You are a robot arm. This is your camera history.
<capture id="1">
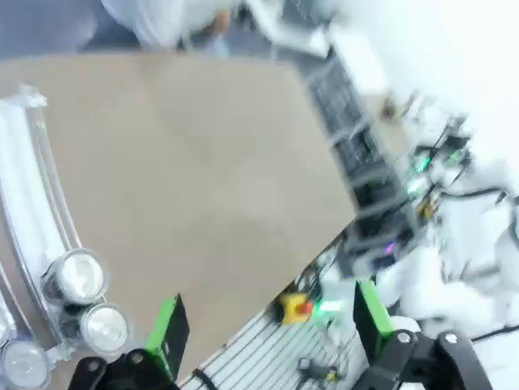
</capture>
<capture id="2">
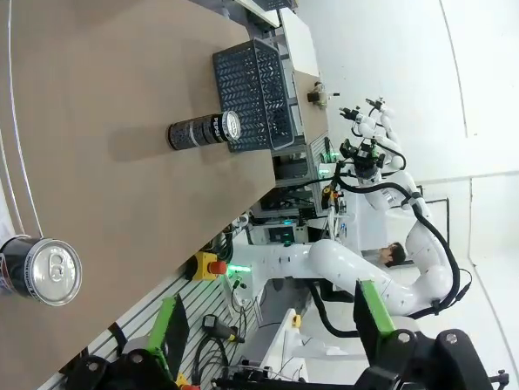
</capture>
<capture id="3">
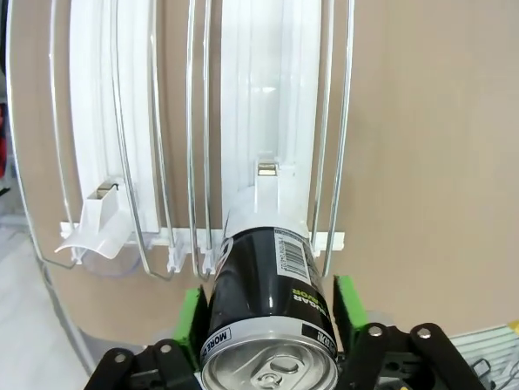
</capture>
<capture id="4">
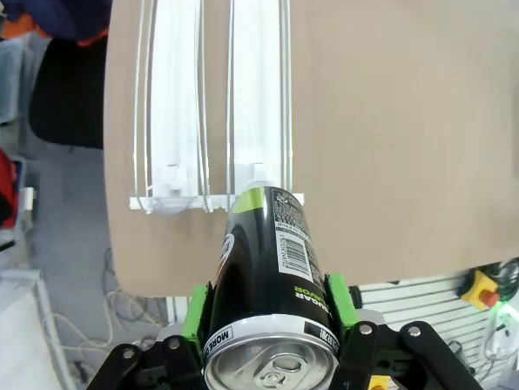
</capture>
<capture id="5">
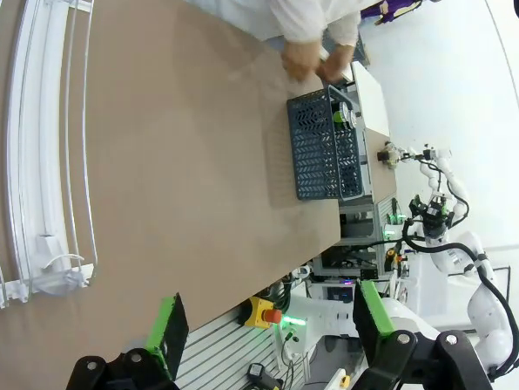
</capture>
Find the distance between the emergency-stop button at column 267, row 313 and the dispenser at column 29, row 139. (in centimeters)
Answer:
Close to 68.6 cm.
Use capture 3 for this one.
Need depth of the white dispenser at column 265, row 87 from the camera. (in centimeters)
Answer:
20.3 cm.
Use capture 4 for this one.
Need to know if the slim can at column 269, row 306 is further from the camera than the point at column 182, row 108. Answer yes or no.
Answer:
No
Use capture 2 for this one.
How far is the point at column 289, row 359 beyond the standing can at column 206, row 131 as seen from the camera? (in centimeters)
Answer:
60.9 cm, approximately.
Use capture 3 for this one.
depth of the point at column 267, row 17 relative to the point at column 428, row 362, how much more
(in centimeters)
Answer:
Roughly 10.2 cm.
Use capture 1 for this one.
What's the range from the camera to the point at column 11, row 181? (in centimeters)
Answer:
Depth: 34.6 cm.
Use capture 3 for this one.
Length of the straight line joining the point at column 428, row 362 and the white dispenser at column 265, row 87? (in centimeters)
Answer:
Around 18.2 cm, point to point.
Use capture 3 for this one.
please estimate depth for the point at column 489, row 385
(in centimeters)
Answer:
Approximately 54.0 cm.
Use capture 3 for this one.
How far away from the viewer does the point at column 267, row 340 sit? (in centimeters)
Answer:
About 9.7 cm.
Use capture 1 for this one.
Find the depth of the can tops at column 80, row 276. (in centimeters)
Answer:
26.8 cm or so.
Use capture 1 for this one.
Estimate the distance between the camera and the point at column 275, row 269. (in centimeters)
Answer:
Roughly 70.2 cm.
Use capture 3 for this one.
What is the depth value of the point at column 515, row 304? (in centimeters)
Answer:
Roughly 29.3 cm.
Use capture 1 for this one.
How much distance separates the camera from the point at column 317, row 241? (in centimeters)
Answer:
About 86.0 cm.
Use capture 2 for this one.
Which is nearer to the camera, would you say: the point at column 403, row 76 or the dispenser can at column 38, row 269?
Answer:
The dispenser can at column 38, row 269.
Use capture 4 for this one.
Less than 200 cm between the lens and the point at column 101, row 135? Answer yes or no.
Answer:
Yes
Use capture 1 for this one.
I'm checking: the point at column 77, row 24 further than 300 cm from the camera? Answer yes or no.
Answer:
No
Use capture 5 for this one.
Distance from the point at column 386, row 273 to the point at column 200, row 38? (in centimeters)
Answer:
That's roughly 268.8 cm.
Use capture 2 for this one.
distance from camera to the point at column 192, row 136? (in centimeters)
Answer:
It's 58.0 cm away.
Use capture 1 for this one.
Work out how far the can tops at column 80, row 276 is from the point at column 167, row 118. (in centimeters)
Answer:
Approximately 40.7 cm.
